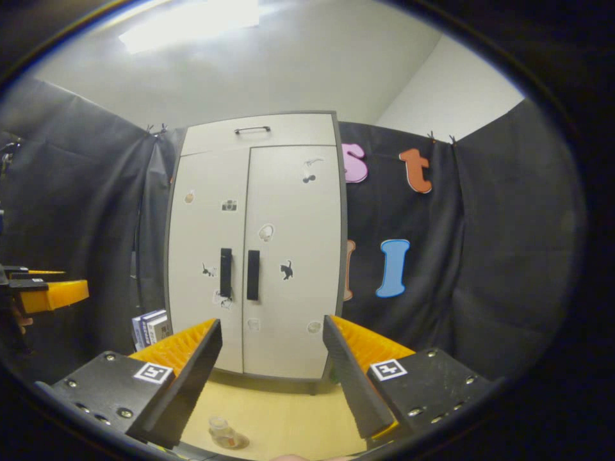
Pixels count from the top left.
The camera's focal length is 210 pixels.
How far off is the spot at <282, 239> from the spot at <227, 379> (m)? 0.657
Tell me how far it is between the spot at <168, 230> and the spot at <261, 169>. In m, please. 0.348
For the spot at <282, 239> and the spot at <435, 210>, whose distance to the camera is larger? spot at <435, 210>
Range to the spot at <261, 169> (m)? 0.544
The spot at <168, 230>: less than 0.24 meters from camera? No.
